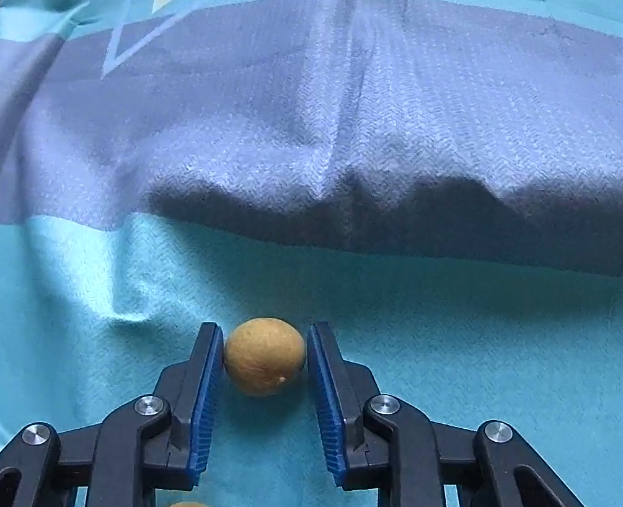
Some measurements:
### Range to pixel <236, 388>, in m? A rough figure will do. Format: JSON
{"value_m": 0.13}

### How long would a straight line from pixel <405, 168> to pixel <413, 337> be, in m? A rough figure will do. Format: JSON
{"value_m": 0.06}

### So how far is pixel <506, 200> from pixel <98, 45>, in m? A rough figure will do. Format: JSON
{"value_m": 0.28}

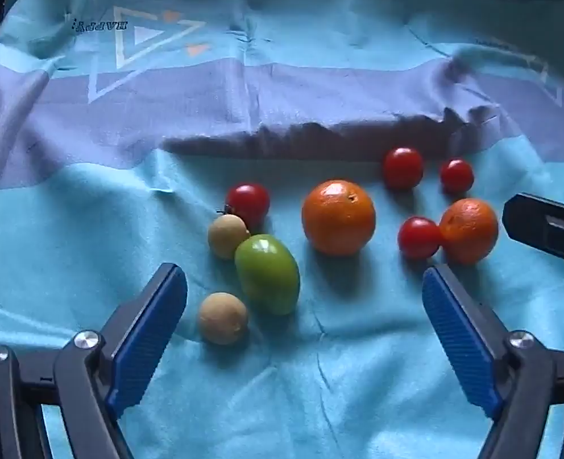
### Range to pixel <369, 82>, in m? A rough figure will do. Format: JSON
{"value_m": 0.33}

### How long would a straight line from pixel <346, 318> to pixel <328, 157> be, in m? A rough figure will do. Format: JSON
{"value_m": 0.12}

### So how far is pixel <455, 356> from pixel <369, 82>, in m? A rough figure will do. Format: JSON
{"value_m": 0.31}

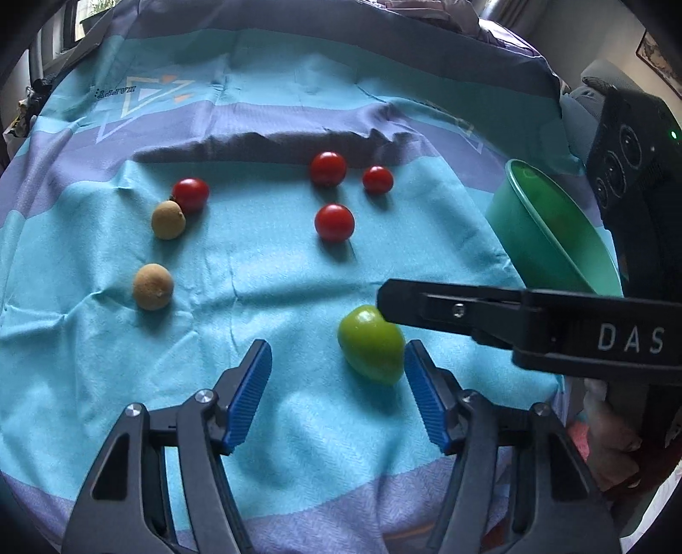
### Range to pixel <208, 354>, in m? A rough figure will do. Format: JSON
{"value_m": 0.13}

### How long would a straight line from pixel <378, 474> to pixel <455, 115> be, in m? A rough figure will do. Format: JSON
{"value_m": 0.66}

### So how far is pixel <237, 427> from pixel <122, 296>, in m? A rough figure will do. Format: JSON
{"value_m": 0.11}

